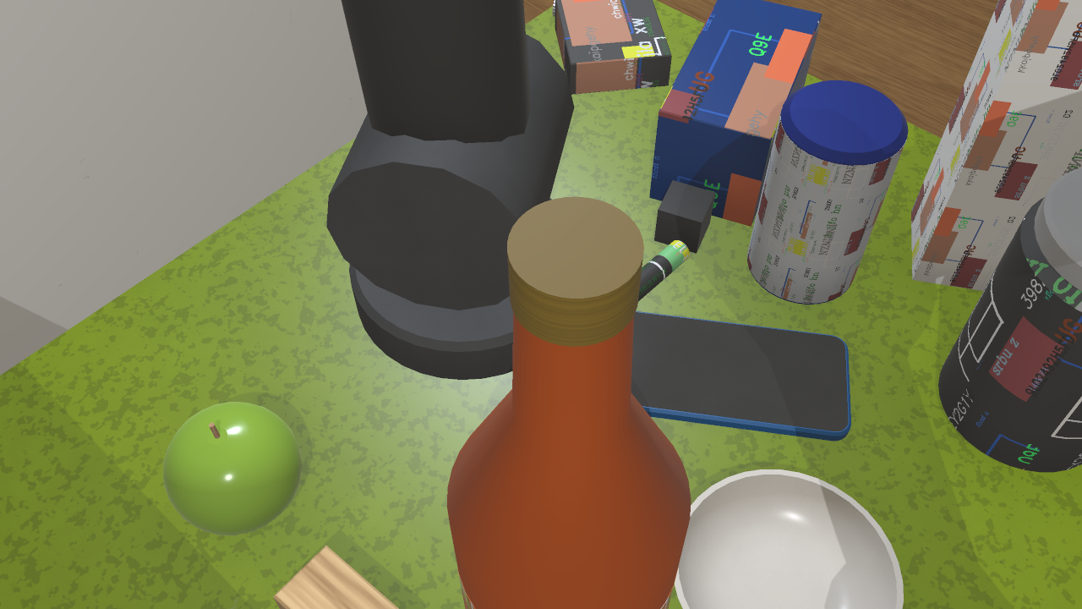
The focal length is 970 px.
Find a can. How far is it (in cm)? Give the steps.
Location: (824, 189)
Edge pixels: (778, 297), (859, 84)
Size in the image = √((859 − 778)² + (297 − 84)²) = 228 px
Physical size ≈ 13.1 cm
Distance from the camera = focal length × physical size ÷ size in the image = 970 × 13.1 ÷ 228 = 55.7 cm
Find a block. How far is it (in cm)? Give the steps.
Location: (684, 215)
Edge pixels: (677, 240), (692, 186)
Size in the image = √((692 − 677)² + (240 − 186)²) = 56 px
Physical size ≈ 3.5 cm
Distance from the camera = focal length × physical size ÷ size in the image = 970 × 3.5 ÷ 56 = 60.6 cm
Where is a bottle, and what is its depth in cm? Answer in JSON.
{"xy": [570, 435], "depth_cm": 24.4}
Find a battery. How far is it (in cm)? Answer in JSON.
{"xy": [662, 266], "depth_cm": 58.7}
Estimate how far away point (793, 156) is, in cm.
50.7
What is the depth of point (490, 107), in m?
0.44
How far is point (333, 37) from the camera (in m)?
0.79
